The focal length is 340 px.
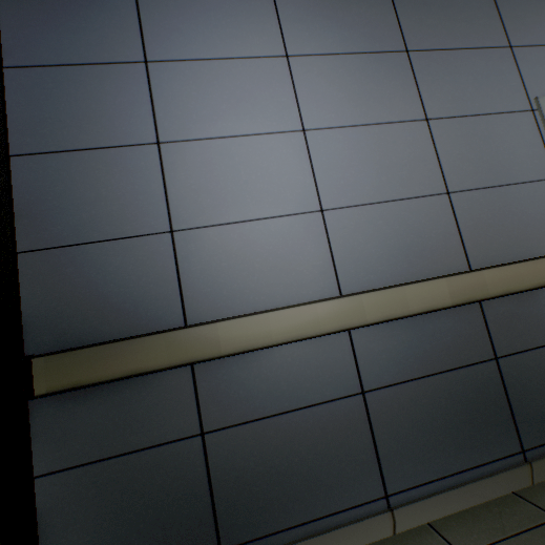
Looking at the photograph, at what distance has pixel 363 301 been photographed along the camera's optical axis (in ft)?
5.79

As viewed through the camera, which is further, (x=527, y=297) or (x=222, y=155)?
(x=527, y=297)

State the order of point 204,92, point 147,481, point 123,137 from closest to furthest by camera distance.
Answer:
point 147,481 < point 123,137 < point 204,92

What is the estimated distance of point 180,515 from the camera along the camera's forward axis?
5.05 feet

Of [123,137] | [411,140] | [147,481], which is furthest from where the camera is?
[411,140]

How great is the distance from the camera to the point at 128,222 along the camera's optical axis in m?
1.65

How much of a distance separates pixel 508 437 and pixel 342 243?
1.37 metres

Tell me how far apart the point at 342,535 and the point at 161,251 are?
1586mm

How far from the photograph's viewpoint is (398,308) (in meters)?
1.80

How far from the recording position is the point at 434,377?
6.06ft

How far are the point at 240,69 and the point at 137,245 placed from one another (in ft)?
3.84

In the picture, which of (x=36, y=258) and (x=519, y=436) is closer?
(x=36, y=258)

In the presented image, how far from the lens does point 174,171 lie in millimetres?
1728

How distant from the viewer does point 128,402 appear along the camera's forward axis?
155 cm

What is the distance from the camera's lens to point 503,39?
2277mm

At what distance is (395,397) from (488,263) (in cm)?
98

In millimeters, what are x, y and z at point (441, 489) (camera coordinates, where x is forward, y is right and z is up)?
(1776, 847, -1085)

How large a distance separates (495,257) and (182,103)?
2.02 metres

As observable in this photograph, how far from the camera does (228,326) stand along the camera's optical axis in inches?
63.8

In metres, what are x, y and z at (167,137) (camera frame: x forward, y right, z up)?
(1.74, -0.56, 0.73)

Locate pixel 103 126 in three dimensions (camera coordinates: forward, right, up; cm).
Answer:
(169, -88, 76)

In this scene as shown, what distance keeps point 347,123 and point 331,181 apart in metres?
0.39

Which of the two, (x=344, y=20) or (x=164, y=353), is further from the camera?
(x=344, y=20)
